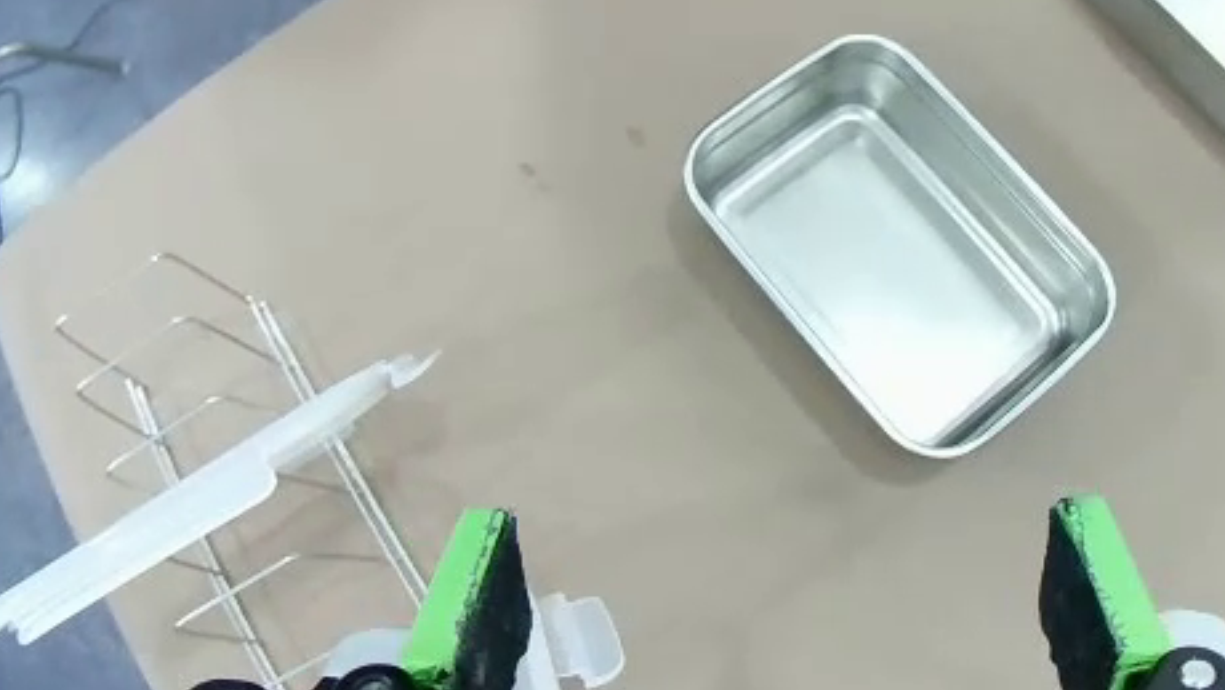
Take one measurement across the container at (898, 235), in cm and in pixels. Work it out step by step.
Actual size ~ 12.7 cm
Opposite edges: (798, 328), (1003, 149)
Size in the image = sqrt((1003 - 798)**2 + (328 - 149)**2) = 272 px
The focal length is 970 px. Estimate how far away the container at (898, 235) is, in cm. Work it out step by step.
Depth = focal length * actual size / size in the image = 970 * 12.7 / 272 = 45.3 cm
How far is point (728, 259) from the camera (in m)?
0.47
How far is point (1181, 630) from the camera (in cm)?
10.1
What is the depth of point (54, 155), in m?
1.45
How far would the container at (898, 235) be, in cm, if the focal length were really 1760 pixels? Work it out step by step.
Depth = focal length * actual size / size in the image = 1760 * 12.7 / 272 = 82.2 cm
